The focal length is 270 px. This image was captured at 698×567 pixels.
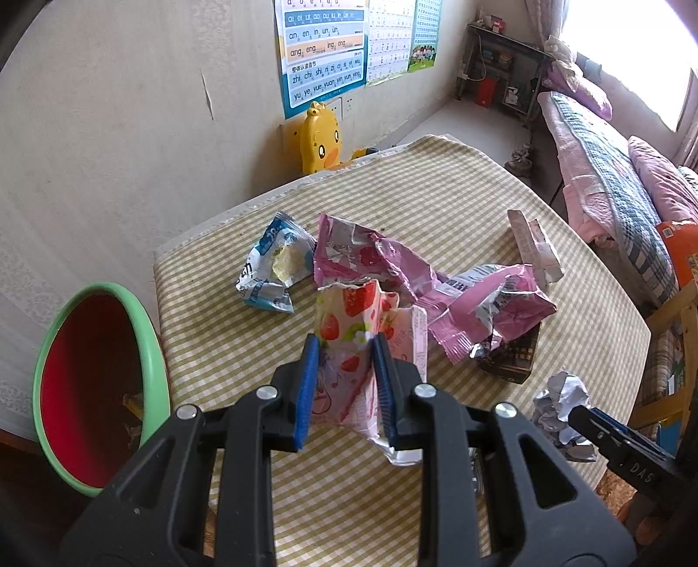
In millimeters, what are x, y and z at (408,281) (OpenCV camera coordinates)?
(52, 7, 226)

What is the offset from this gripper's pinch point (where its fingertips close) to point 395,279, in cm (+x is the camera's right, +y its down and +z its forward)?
(4.0, -3.0, 8.8)

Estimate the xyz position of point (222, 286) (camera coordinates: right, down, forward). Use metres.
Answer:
(-0.127, 0.013, 0.252)

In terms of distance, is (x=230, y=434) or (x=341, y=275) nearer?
(x=230, y=434)

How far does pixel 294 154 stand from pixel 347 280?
1.887 feet

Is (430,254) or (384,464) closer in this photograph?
(384,464)

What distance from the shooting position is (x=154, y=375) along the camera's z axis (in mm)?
173

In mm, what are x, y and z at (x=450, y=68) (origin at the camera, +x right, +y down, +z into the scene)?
(736, -1468, 1398)

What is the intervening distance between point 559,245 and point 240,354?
0.426 meters

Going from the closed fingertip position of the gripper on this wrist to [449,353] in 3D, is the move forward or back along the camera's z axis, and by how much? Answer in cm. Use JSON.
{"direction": "forward", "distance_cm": 2.9}

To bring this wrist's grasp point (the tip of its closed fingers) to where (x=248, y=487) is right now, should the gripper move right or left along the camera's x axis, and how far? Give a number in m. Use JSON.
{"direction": "left", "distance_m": 0.021}

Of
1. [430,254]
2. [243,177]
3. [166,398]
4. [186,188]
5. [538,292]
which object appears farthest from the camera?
[243,177]

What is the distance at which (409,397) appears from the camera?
77mm

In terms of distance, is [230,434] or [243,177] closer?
[230,434]

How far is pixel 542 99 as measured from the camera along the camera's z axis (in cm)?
117.6

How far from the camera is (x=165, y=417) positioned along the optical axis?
0.166 metres

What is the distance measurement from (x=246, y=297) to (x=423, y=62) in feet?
4.814

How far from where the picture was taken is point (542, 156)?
1.080 metres

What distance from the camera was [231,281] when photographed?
0.255m

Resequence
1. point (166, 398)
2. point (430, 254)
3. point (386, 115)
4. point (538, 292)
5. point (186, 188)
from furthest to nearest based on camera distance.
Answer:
1. point (386, 115)
2. point (186, 188)
3. point (430, 254)
4. point (538, 292)
5. point (166, 398)

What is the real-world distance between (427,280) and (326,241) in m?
0.099

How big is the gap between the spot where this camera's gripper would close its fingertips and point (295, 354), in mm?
103

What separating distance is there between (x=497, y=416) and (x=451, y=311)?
0.119 meters

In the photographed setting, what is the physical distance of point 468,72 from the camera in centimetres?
163.3

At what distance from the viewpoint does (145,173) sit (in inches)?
13.80

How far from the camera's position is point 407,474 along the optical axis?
16.2 cm

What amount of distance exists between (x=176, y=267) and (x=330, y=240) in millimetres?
181
